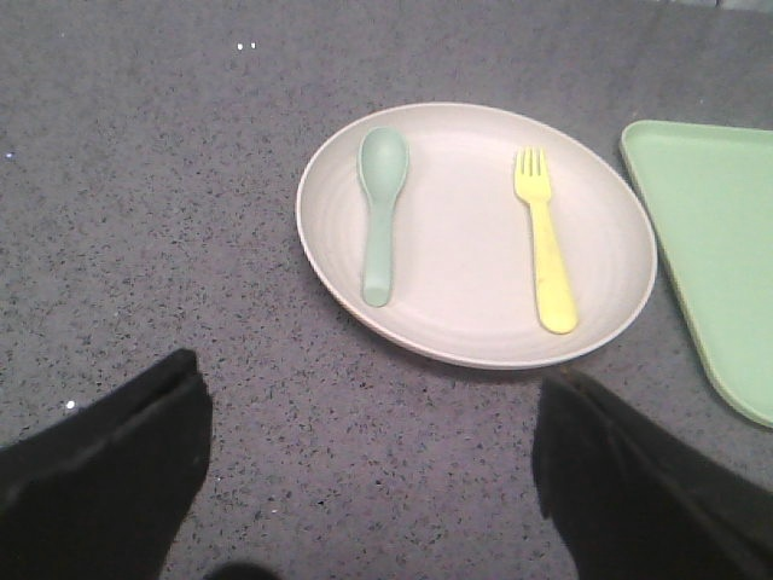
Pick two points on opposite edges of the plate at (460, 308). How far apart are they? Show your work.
Actual size ≈ 22.0 cm
Edges: (297, 191), (652, 280)
Size in the image = √((652 - 297)² + (280 - 191)²) = 366 px
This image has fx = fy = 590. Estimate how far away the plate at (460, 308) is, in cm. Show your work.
Depth = focal length × actual size / size in the image = 590 × 22.0 / 366 = 35.5 cm
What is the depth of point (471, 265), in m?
0.384
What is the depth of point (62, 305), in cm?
33.5
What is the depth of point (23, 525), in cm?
6.4
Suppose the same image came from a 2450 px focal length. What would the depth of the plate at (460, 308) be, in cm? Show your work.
Depth = focal length × actual size / size in the image = 2450 × 22.0 / 366 = 147.3 cm
